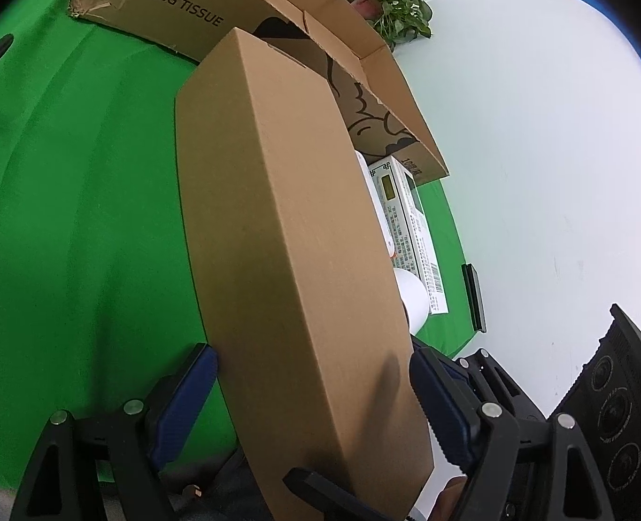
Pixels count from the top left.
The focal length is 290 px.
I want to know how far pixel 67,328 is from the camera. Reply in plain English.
Maybe 2.9 in.

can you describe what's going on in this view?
a long plain brown cardboard box sits between two dark gripper fingers over a bright green cloth. behind it there's an open cardboard box with black printing, plus some white items and a bit of a leafy green plant. a pale wall fills the right side, with a black device with round parts at the edge.

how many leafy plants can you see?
just one

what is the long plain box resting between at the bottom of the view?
it's between the two dark fingers of the gripper.

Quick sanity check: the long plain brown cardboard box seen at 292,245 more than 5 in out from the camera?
No

